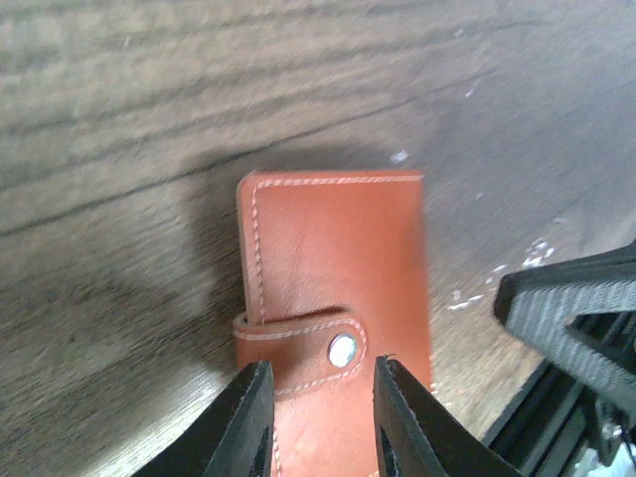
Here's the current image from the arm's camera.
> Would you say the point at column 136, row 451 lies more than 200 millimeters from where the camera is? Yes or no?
no
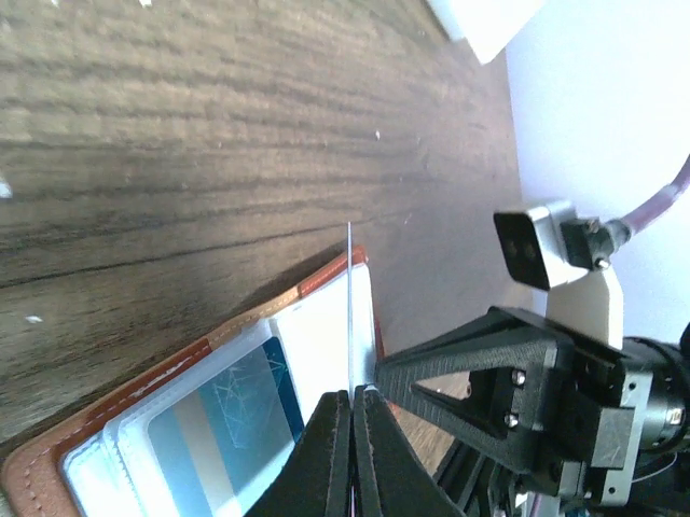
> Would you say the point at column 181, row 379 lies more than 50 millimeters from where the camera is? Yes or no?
yes
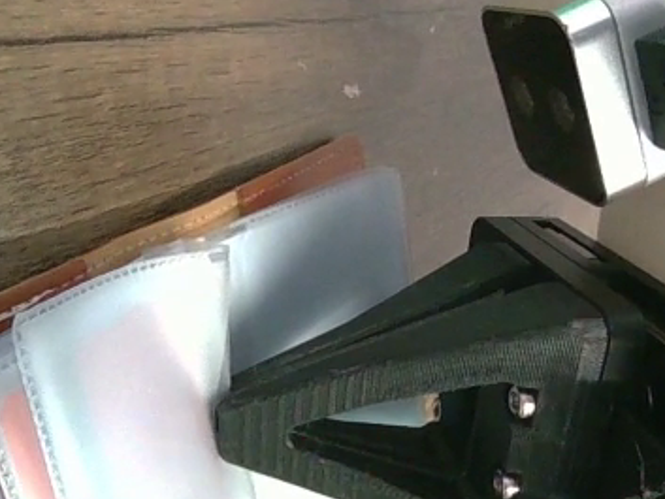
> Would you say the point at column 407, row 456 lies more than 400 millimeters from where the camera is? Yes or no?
no
